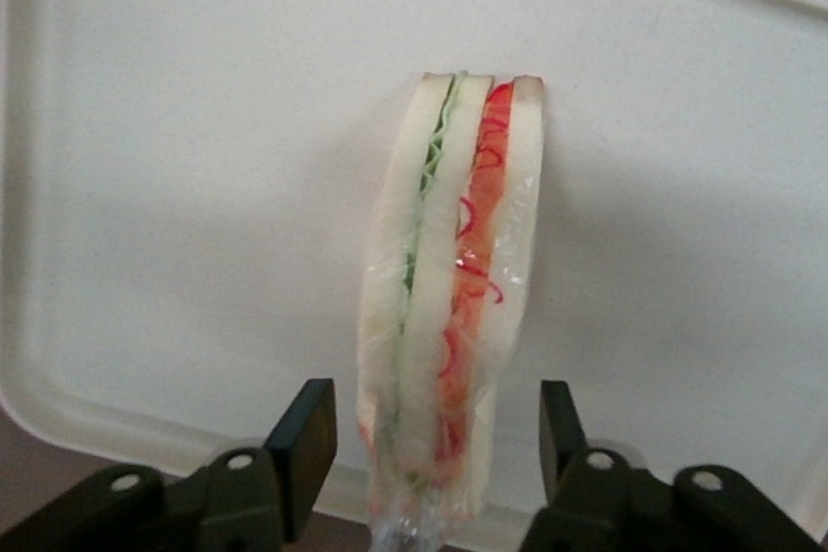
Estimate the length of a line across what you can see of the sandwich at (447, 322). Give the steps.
Physical size ≈ 4.4 cm
Edges: (357, 309), (517, 333)
Apparent size = sqrt((517 - 357)^2 + (333 - 309)^2) = 162 px
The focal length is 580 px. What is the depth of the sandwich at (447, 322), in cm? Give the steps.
Depth = focal length * physical size / apparent size = 580 * 4.4 / 162 = 15.8 cm
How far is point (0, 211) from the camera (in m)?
0.244
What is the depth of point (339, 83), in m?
0.223
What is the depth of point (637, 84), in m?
0.218
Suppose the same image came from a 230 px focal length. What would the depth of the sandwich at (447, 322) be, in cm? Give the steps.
Depth = focal length * physical size / apparent size = 230 * 4.4 / 162 = 6.2 cm
